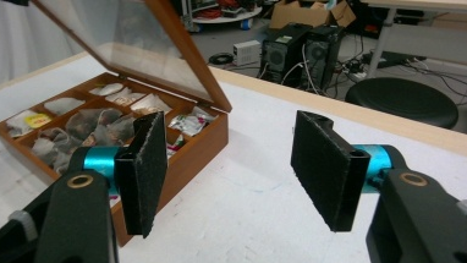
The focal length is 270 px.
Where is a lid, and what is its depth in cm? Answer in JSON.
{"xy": [130, 33], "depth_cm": 28.5}
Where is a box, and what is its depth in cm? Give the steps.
Pixel: (303, 12)
Edge pixels: (273, 14), (353, 14)
Span in the image = 353 - 273 = 80 px
Real span ≈ 73.8 cm
Distance from the camera = focal length * real span / span in the image = 270 * 73.8 / 80 = 249.1 cm
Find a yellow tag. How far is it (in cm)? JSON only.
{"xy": [34, 120], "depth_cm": 36.3}
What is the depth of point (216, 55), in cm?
228.3
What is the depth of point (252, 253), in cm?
25.6
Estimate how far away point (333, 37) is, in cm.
161.8
